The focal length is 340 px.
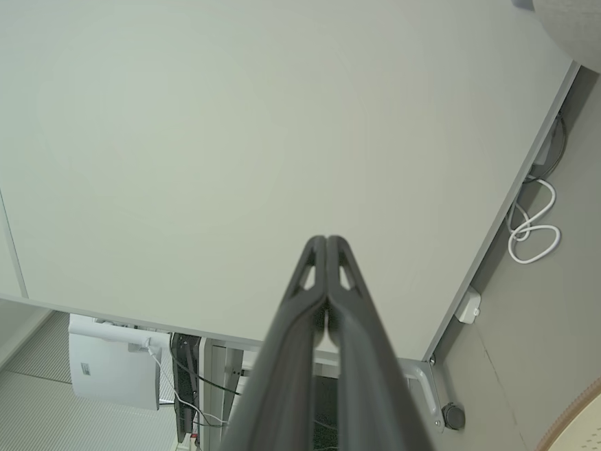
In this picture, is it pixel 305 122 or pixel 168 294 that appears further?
pixel 168 294

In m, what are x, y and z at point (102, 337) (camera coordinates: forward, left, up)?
(1.326, 0.755, -0.430)

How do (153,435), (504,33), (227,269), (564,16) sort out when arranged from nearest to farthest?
(564,16), (504,33), (227,269), (153,435)

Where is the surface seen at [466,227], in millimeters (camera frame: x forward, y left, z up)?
(774, -394, -6)

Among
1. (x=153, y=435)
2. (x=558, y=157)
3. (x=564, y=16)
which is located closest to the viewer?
(x=564, y=16)

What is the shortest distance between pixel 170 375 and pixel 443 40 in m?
1.490

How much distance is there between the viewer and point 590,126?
0.610 meters

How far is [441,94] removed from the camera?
63.7 centimetres

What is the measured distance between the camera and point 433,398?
35.58 inches

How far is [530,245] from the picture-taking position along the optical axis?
28.56 inches

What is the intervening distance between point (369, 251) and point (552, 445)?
0.509 metres

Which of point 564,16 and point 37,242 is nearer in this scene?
point 564,16

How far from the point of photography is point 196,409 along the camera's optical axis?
4.485 ft

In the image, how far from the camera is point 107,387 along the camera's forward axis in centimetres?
144.4

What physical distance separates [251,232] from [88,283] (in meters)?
0.489

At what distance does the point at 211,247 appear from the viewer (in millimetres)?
855

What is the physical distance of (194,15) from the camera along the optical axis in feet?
1.999

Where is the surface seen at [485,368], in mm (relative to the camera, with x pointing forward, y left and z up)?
(809, -468, -364)

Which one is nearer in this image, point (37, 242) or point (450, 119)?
point (450, 119)

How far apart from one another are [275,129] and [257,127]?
35 mm

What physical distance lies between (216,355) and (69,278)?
0.579 meters

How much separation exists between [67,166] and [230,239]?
0.384m

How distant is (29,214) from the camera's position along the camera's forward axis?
84.4 cm
